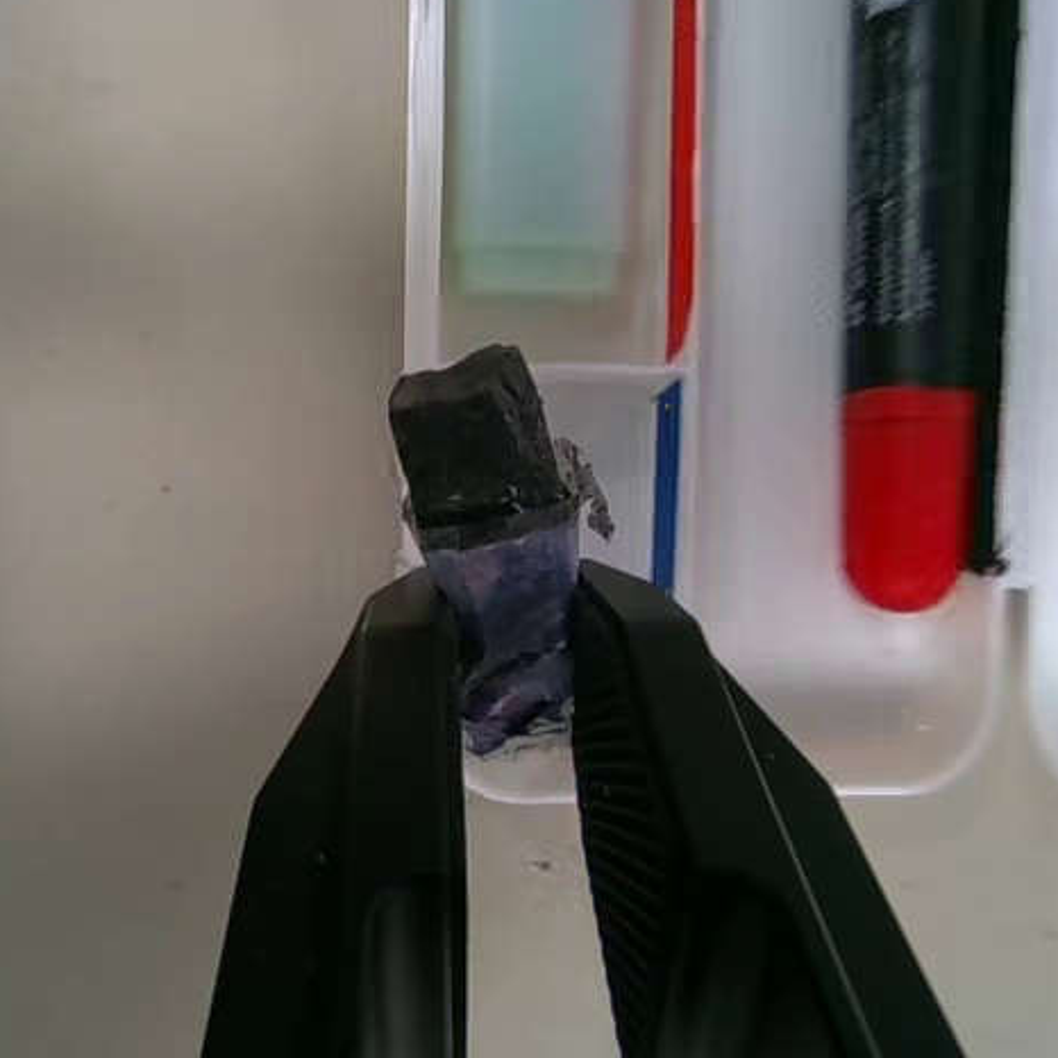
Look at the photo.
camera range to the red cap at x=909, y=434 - 0.137 meters
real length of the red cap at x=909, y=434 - 0.035 meters
